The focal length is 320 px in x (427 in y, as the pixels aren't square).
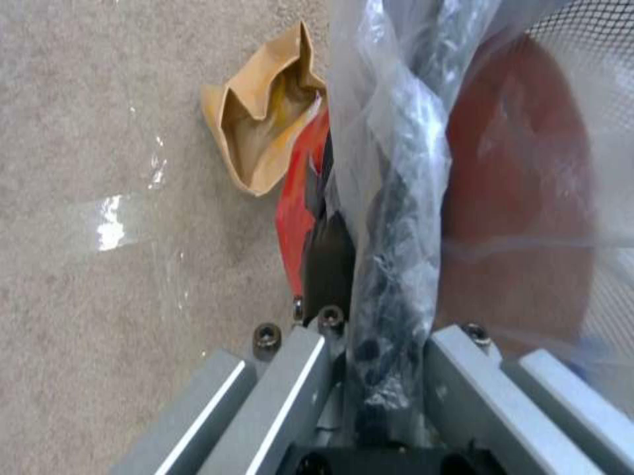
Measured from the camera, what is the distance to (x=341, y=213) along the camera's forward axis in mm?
117

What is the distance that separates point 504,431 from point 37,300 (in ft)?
1.360

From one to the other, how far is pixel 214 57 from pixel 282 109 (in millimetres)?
95

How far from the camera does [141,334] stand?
352 millimetres

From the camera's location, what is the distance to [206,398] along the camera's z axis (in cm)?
7.5

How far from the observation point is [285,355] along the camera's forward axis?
0.277 feet

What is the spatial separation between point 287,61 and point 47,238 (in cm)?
28.8

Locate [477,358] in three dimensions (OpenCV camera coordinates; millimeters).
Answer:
(40, 23, 79)

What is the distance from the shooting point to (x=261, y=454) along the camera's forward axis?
0.204ft

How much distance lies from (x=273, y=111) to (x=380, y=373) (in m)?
0.335

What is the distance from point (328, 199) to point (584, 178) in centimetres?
14.8

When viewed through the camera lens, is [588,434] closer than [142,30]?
Yes

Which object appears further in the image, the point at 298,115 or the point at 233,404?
the point at 298,115

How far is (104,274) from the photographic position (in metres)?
0.344

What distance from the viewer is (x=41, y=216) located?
12.93 inches

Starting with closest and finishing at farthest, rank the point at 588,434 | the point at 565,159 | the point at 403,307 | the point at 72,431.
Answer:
the point at 588,434, the point at 403,307, the point at 565,159, the point at 72,431

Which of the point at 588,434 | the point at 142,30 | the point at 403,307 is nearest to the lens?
the point at 588,434

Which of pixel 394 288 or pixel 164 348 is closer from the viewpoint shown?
pixel 394 288

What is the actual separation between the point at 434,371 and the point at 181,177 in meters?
0.350

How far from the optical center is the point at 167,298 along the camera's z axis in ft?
1.186

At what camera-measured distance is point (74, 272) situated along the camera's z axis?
335 mm

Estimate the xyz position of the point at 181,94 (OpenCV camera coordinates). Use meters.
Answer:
(-0.158, -0.123, 0.376)

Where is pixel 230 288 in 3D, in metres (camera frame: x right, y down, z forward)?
(-0.103, 0.048, 0.383)
